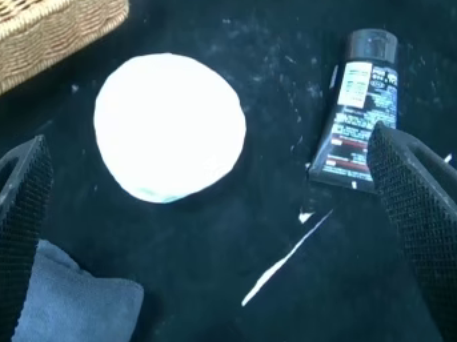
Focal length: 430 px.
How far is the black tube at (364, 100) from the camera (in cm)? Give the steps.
Real size ~ 12.9 cm
Edge pixels: (343, 185), (382, 29)
Apparent size = sqrt((382 - 343)**2 + (185 - 29)**2) = 161 px
Depth = focal length * real size / apparent size = 430 * 12.9 / 161 = 34.5 cm
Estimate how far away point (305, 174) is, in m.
0.341
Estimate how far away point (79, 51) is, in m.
0.339
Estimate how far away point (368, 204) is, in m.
0.342
